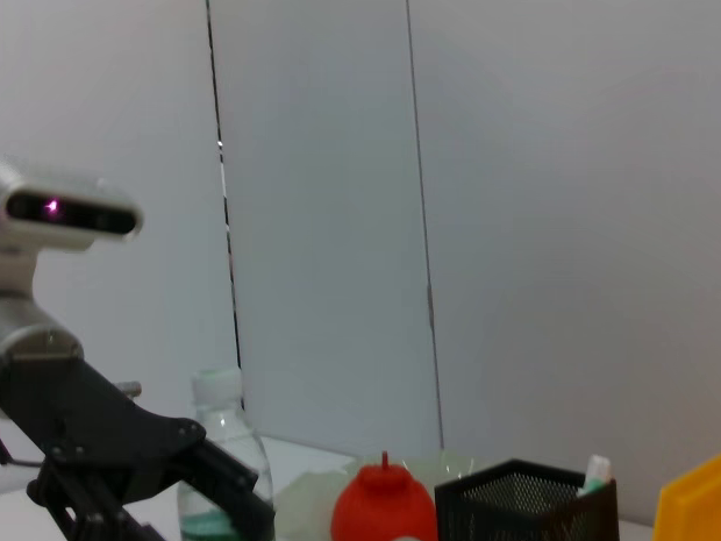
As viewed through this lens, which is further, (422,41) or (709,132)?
(422,41)

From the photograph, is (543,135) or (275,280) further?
(275,280)

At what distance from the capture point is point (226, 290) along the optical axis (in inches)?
41.14

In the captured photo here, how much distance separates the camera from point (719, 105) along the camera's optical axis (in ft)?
1.699

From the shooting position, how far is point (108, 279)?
94.1cm

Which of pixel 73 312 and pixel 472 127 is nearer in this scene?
pixel 472 127

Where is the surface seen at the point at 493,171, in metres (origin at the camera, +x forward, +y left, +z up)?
(0.672, -0.127, 0.095)

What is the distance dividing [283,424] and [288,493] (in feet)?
1.336

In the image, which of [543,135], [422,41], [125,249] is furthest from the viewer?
[125,249]

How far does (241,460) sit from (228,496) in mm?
42

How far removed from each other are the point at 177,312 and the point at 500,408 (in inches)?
19.90

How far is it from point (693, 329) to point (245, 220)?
0.633 metres

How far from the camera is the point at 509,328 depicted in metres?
0.676

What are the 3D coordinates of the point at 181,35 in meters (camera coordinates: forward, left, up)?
(1.001, 0.250, 0.330)

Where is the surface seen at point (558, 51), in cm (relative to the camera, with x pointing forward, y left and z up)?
(60.9, -17.1, 18.8)

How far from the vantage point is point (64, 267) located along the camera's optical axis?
90.6 cm

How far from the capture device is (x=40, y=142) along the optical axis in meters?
0.888

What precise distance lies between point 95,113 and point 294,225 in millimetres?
296

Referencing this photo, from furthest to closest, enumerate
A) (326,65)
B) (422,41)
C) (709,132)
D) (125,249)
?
(125,249) → (326,65) → (422,41) → (709,132)

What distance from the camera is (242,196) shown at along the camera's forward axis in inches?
39.66

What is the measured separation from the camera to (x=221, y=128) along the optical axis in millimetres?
1031

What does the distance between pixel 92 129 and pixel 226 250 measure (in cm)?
24.4

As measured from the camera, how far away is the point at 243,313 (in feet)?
3.397
